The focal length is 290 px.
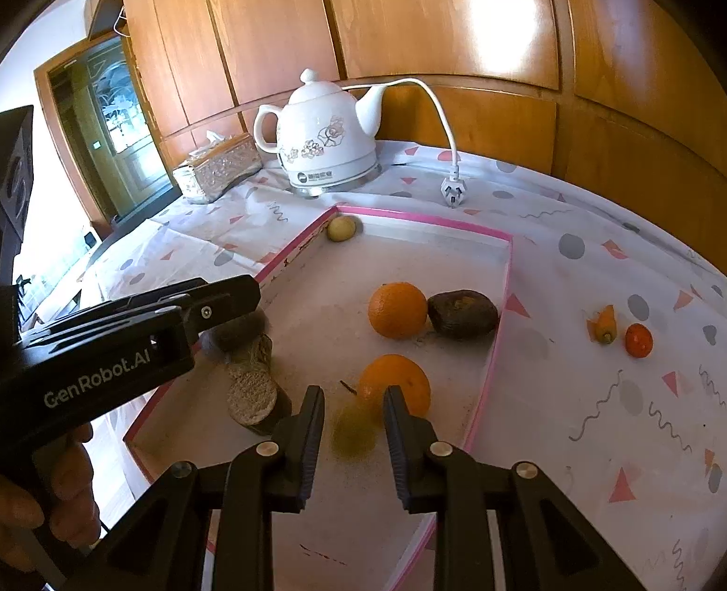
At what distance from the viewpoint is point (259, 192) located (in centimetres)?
45.7

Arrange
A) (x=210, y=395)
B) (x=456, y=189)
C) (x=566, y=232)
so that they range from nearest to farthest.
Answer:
(x=210, y=395)
(x=566, y=232)
(x=456, y=189)

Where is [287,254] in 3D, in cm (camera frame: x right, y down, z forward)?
(-7.0, -3.9, 25.8)

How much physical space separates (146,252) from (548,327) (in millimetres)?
598

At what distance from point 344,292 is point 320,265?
0.048 m

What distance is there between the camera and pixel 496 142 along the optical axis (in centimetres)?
36.9

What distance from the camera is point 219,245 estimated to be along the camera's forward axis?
35.4cm

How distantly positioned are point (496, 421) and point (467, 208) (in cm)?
25.8

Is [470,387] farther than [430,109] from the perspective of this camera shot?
No

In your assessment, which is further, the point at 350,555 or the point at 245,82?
the point at 245,82

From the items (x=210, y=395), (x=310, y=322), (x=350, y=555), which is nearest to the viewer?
(x=350, y=555)

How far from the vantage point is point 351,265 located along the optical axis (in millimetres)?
269

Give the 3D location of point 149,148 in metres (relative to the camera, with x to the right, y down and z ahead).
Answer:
(-2.802, -2.042, 2.698)

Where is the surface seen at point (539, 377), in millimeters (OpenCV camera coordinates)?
(122, 54, 167)

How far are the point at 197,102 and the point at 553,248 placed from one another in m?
1.058

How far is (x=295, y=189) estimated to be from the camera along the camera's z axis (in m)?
0.435

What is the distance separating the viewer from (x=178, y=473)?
5.7 centimetres

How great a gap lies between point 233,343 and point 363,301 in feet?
0.352

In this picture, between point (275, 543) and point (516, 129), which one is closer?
point (275, 543)

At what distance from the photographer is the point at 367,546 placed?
4.18 inches

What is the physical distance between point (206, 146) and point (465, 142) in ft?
1.664

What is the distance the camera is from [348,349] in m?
0.201

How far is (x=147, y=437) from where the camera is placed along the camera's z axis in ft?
0.476
